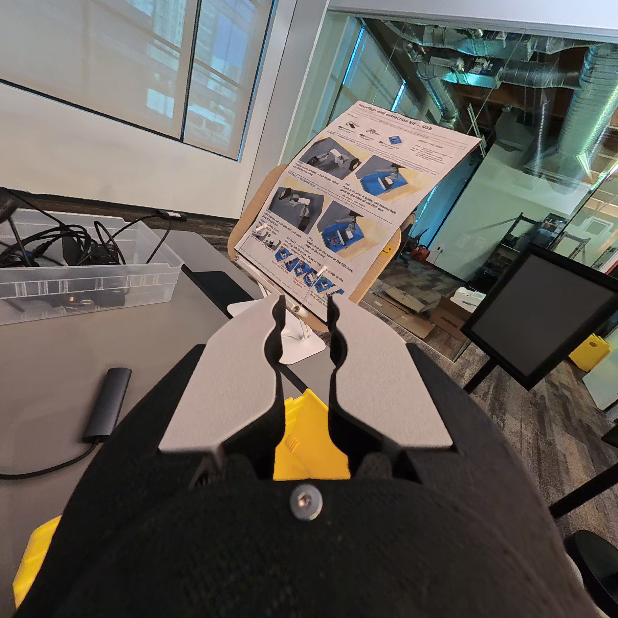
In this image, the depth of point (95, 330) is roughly 0.46 metres.
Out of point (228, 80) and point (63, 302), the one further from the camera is point (228, 80).
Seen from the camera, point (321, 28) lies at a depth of 2.94 metres.
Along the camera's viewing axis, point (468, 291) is 3.39 metres out.
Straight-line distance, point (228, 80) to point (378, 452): 3.76 metres.
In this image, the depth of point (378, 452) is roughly 0.06 metres.
